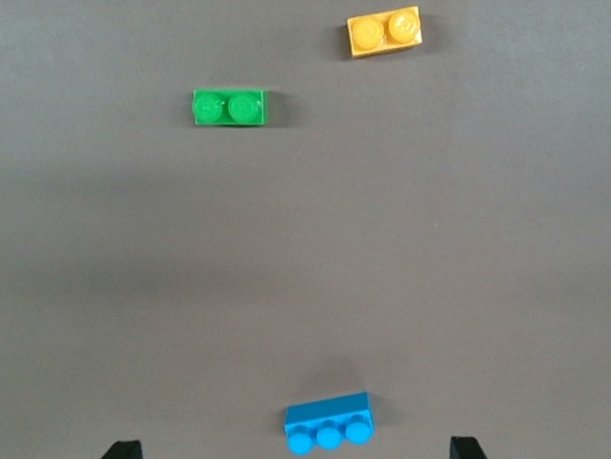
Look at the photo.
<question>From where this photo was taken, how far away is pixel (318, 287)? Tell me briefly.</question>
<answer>It's roughly 55.9 cm from the lens.</answer>
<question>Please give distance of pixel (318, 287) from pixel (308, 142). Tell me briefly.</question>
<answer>My estimate is 15.4 cm.</answer>
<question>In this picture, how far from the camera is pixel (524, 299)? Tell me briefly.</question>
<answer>54.9 cm, roughly.</answer>
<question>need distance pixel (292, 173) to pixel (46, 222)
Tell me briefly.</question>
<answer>Best guess: 26.6 cm.</answer>
